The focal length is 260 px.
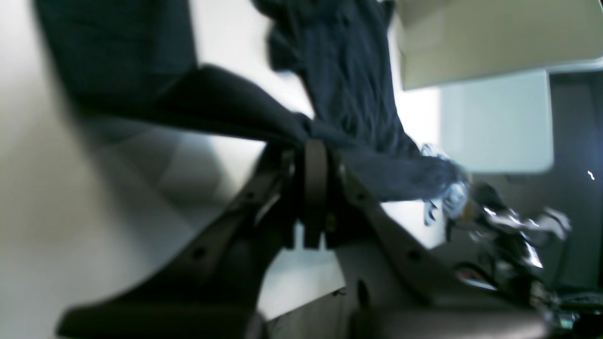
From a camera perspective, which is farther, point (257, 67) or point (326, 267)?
point (326, 267)

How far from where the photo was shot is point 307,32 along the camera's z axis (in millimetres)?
264

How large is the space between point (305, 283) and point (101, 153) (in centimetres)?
21.7

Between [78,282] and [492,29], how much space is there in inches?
29.83

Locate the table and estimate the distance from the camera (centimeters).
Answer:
(70, 198), 12.4 centimeters

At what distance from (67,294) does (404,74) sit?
0.689 metres

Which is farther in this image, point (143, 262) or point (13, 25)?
point (143, 262)

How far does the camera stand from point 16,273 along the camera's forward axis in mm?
108

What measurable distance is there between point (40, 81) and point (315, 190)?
0.136 m

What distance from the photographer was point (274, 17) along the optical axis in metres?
0.241

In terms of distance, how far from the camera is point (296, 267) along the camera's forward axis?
26.2 cm

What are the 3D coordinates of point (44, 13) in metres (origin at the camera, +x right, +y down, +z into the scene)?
(-0.122, -0.074, 0.116)

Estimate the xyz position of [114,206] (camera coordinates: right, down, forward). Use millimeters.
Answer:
(-105, 19, 138)

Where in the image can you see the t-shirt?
(349, 85)

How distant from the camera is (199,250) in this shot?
0.063 metres

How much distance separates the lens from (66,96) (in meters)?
0.118

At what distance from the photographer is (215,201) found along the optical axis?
178 millimetres

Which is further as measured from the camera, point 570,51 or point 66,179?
point 570,51

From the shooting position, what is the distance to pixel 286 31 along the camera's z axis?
250 millimetres
